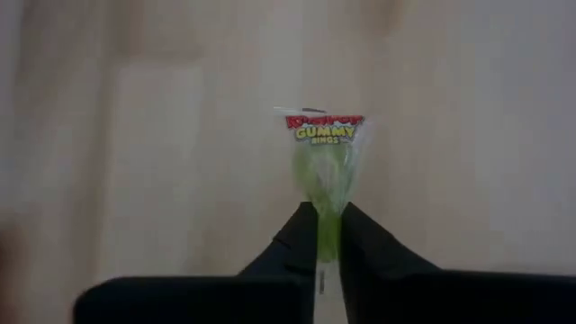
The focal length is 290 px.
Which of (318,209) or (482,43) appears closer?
(318,209)

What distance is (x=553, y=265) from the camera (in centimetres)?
12.8

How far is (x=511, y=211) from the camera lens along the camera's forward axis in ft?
0.427

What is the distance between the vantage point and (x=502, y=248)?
0.129m

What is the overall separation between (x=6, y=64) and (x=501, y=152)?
0.778 ft

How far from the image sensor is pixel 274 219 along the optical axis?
13.3cm

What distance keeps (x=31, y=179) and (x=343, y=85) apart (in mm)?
153

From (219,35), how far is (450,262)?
0.488 feet

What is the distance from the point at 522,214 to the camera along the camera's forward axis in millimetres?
130

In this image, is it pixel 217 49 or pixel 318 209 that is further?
pixel 217 49

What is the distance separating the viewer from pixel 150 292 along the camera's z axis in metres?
0.036

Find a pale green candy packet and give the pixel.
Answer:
(326, 148)

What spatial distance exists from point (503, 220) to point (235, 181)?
0.122 meters

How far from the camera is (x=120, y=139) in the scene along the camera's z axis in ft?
0.450

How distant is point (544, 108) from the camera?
132 millimetres

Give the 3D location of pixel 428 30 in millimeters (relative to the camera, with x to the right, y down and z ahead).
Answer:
(64, -62, 136)

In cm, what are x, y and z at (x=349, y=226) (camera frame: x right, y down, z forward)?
(1.6, 1.7, 8.2)
